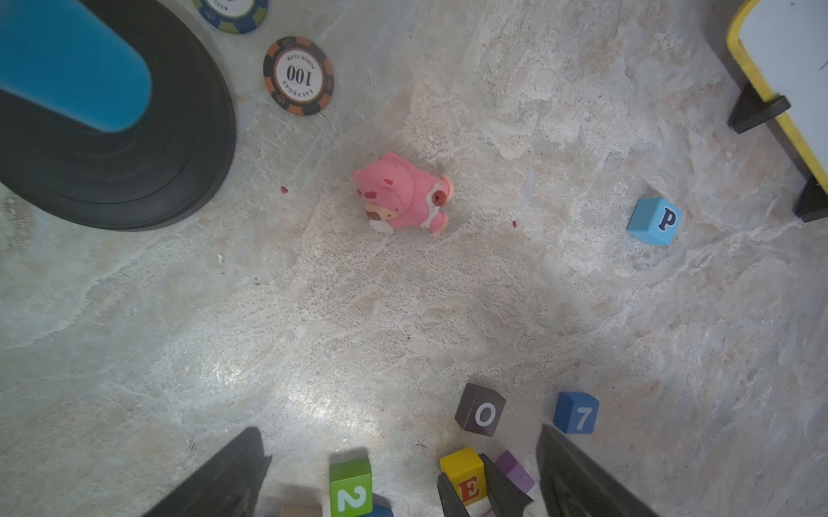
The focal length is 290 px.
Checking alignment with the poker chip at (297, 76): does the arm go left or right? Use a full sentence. Measured against the claw, the poker chip at (297, 76) lies left.
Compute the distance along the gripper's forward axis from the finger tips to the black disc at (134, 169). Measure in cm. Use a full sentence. Depth-wise, along the approach, the black disc at (134, 169) lies in front of the fingers by 8.8 centimetres.
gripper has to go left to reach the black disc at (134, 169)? Yes
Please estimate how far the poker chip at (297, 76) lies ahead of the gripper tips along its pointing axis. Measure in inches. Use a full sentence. The axial distance from the jaws to the poker chip at (297, 76) is 5.4 inches.
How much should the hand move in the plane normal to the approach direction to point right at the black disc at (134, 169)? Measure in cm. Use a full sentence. The alignment correction needed for the black disc at (134, 169) in the gripper frame is 13.3 centimetres left and 6.6 centimetres up.
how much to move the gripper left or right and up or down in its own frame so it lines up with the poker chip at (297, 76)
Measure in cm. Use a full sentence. In gripper coordinates, pointing the fingers straight at the poker chip at (297, 76) calls for a shift of 6.1 centimetres left and 10.7 centimetres up.
